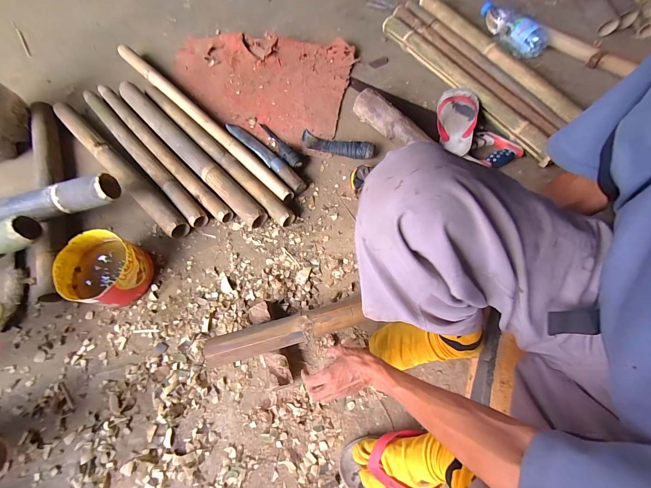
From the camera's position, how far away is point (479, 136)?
2.262 feet

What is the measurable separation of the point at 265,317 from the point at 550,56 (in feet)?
3.249

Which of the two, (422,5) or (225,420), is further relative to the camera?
(422,5)

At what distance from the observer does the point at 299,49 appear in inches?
33.43

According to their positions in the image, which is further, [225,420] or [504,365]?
[225,420]

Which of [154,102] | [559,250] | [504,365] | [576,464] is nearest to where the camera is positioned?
[576,464]

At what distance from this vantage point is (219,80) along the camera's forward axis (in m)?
0.864

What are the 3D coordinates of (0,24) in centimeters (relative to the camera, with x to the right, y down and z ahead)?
(-136.0, -91.9, 116.6)

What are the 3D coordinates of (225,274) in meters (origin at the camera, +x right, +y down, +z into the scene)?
(-0.228, 0.070, 0.635)

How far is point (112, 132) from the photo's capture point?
2.554 ft

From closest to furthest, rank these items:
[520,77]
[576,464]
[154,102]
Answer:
[576,464] → [520,77] → [154,102]

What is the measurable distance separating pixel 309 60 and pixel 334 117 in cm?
23.7

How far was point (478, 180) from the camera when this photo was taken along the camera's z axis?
20.7 centimetres

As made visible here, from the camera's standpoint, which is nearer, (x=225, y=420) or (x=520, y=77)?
(x=225, y=420)

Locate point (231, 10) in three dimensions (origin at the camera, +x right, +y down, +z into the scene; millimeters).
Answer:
(-338, -836, 997)

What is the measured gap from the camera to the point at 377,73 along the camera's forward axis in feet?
2.664

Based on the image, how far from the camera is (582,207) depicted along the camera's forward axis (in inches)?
14.52

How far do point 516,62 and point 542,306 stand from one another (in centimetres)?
73.0

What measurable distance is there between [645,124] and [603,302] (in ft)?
0.546

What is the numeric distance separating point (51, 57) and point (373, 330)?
4.711 ft

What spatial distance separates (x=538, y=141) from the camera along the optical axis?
62.3cm

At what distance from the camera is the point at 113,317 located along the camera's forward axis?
24.07 inches

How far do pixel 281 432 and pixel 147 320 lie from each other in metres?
0.366
